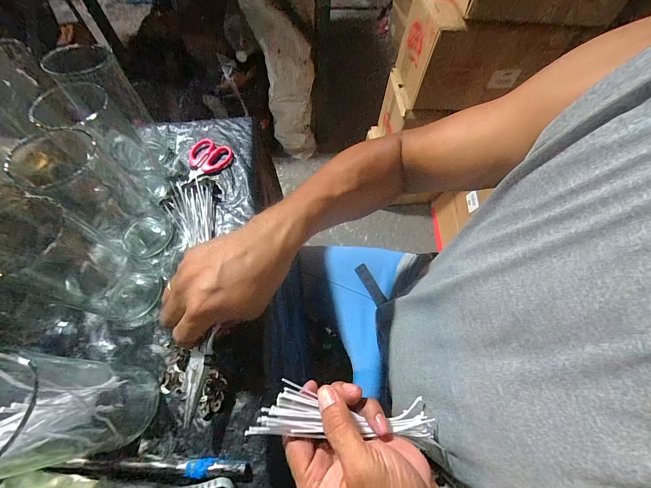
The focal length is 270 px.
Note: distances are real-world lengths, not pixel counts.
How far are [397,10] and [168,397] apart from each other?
2.177 meters

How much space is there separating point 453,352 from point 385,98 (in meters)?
1.019

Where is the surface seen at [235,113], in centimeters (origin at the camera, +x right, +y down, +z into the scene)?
(-39.7, -58.0, 121.4)

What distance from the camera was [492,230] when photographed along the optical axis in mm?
252

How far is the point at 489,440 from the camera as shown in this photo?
0.718 ft

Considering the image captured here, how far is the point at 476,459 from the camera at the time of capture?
23.7 centimetres

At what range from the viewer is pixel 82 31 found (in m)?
1.923

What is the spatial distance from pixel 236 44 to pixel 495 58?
2.962 ft

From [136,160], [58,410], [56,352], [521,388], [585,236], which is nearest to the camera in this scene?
[585,236]

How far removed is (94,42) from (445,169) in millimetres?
2819

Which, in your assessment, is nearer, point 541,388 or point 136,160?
point 541,388

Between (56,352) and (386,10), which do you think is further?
(386,10)

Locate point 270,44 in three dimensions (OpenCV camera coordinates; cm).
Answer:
(-20.7, -74.8, 102.7)

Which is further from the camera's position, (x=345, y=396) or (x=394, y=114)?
(x=394, y=114)

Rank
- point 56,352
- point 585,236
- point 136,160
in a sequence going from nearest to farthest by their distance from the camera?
point 585,236, point 56,352, point 136,160

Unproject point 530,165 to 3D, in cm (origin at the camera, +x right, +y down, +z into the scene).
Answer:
(16.4, -6.3, 22.0)

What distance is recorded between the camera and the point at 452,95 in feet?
2.653

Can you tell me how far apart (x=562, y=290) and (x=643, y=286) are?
0.120ft

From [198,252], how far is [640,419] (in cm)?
31.3

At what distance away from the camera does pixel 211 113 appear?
4.004 feet

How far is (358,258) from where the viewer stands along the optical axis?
57.9 cm

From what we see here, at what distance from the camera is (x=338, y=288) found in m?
0.566

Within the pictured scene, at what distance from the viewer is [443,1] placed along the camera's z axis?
2.193 ft
